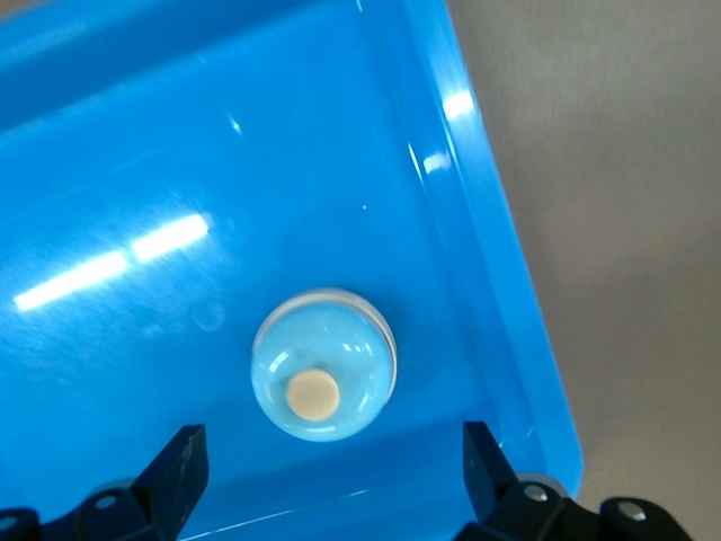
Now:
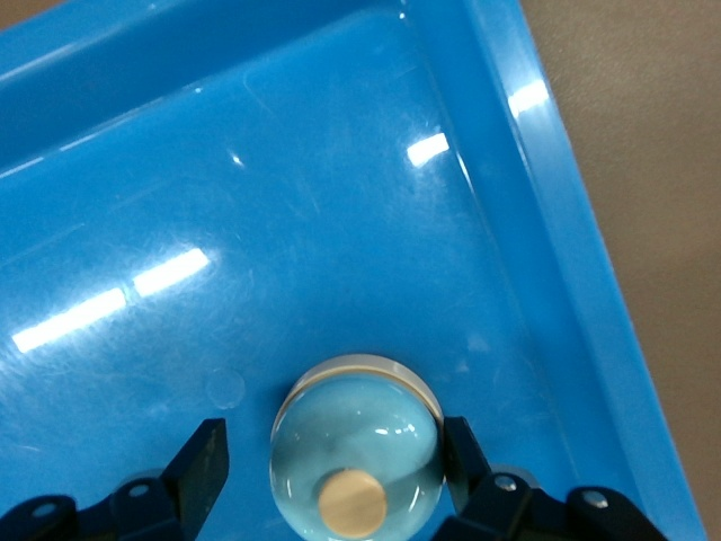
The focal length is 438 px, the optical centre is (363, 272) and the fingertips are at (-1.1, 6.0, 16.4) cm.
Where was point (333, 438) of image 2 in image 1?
[302, 349]
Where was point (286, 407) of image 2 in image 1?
[265, 326]
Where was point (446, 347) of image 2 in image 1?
[400, 294]
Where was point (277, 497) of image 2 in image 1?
[257, 396]
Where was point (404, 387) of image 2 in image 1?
[362, 314]
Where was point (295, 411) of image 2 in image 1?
[272, 331]
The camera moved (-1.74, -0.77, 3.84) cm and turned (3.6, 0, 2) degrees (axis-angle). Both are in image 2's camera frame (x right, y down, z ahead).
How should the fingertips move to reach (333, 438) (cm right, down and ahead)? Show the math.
Match in image 1: (302, 349)
Lens distortion: small
Without the rotation = (302, 349) rotated by (-3.6, 0, -2) degrees = (304, 380)
Shift in y = 380 - 438 = -58 px
Pixels from centre = 380 - 272 = 108 px
Depth = (focal length * move down - pixels from centre * move ahead) / shift = (438 * (-0.77) - 108 * 3.84) / (-58) = (-337.26 - 414.72) / (-58) = -751.98 / (-58) = 13.0 cm
Right of the camera = (x - centre x) * depth / focal length = (333 - 363) * 13.0 / 438 = -0.9 cm
Down from the camera = (y - centre y) * depth / focal length = (438 - 272) * 13.0 / 438 = 4.9 cm
From the fingertips = (right, down, depth) - fingertips = (-0.9, 4.9, 13.0) - (-1.1, 6.0, 16.4) = (0.2, -1.1, -3.4) cm
Is that point where the fingertips would close? maybe
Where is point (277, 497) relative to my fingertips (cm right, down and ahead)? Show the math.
Match in image 1: (257, 396)
Lens distortion: small
Without the rotation = (257, 396) rotated by (-3.6, 0, -2) degrees = (260, 430)
Shift in y = 430 - 497 = -67 px
Pixels from centre = 430 - 272 = 158 px
Depth = (focal length * move down - pixels from centre * move ahead) / shift = (438 * (-0.77) - 158 * 3.84) / (-67) = (-337.26 - 606.72) / (-67) = -943.98 / (-67) = 14.1 cm
Right of the camera = (x - centre x) * depth / focal length = (277 - 363) * 14.1 / 438 = -2.8 cm
Down from the camera = (y - centre y) * depth / focal length = (497 - 272) * 14.1 / 438 = 7.2 cm
From the fingertips = (right, down, depth) - fingertips = (-2.8, 7.2, 14.1) - (-1.1, 6.0, 16.4) = (-1.7, 1.2, -2.3) cm
Is that point where the fingertips would close? maybe
